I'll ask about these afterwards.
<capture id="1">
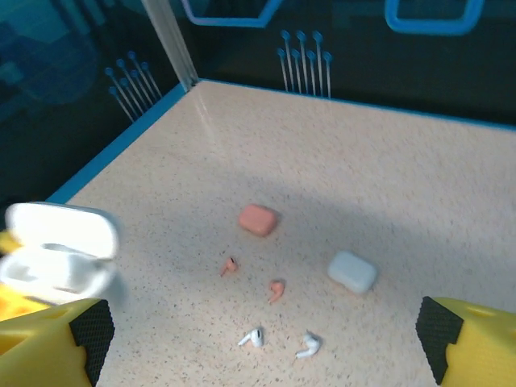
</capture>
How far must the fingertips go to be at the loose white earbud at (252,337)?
329 mm.

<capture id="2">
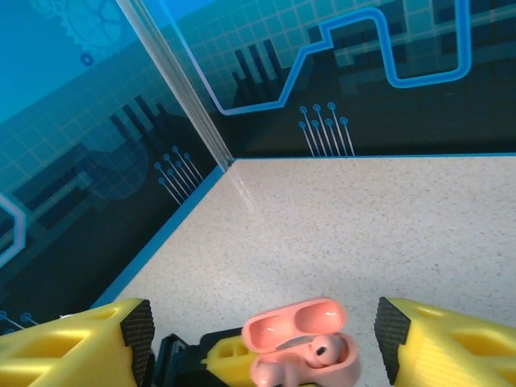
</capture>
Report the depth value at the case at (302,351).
172 mm.

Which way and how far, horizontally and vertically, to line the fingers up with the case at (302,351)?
Right: 22 mm, down: 80 mm.

